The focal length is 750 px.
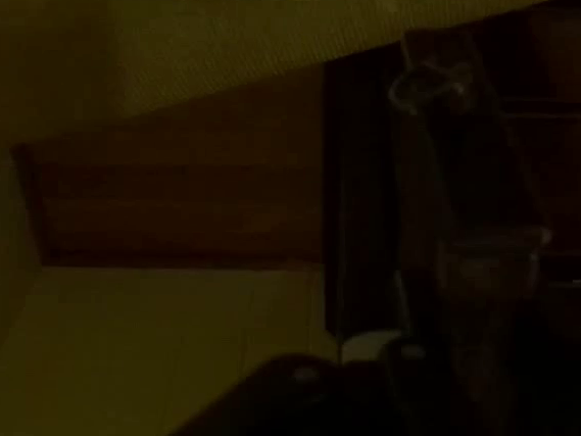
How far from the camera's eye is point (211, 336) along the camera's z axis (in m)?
1.009

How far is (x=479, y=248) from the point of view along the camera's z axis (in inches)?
5.34

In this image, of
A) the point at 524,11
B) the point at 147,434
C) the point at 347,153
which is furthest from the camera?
the point at 147,434

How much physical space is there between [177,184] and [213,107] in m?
0.131

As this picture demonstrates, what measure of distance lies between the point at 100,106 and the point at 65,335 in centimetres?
62.2

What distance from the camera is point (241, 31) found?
1.398 feet

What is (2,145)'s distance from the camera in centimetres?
48.8

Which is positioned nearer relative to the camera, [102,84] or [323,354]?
[102,84]

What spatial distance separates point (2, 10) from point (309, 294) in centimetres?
70.4

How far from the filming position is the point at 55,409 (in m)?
0.920

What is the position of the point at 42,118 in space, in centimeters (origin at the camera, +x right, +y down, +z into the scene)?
(-15.2, -6.1, 47.3)

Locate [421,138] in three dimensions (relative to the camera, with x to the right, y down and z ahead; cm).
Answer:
(2.8, -1.7, 16.1)

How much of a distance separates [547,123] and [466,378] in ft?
0.956

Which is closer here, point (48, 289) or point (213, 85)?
point (213, 85)

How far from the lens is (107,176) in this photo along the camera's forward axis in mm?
1050

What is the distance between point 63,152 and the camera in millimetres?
1034

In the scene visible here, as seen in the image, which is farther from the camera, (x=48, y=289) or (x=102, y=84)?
(x=48, y=289)

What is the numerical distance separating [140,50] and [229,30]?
54mm

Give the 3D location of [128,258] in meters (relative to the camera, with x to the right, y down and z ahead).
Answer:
(-0.238, 0.061, 1.122)

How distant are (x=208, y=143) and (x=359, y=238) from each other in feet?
2.399

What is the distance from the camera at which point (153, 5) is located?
0.419 meters

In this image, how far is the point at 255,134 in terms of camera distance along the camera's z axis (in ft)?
3.268

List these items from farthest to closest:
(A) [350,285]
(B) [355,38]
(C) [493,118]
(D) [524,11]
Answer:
(D) [524,11] → (B) [355,38] → (A) [350,285] → (C) [493,118]
